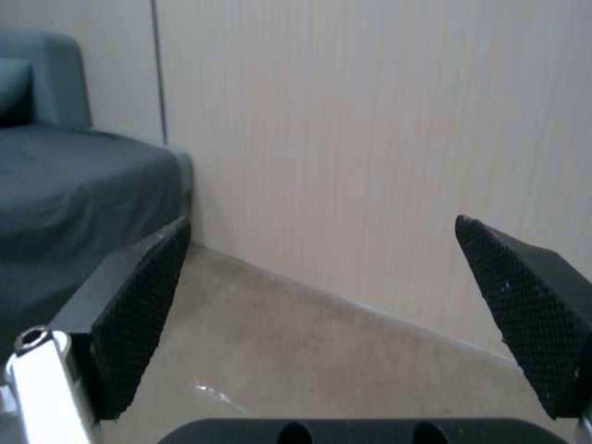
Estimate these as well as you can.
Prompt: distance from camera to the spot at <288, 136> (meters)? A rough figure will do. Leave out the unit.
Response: 0.88

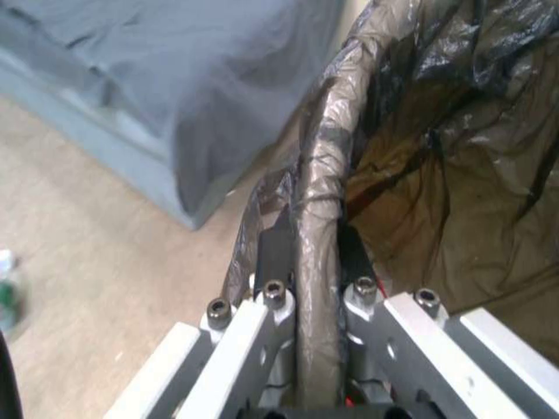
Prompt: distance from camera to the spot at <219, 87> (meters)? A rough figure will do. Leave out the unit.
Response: 0.50

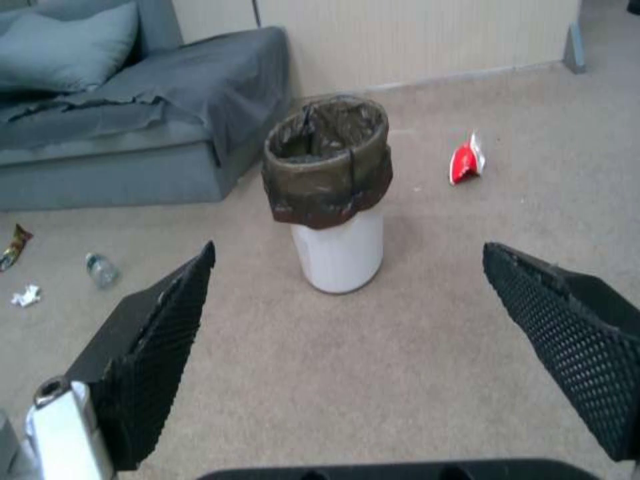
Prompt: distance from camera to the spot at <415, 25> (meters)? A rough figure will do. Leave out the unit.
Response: 1.46

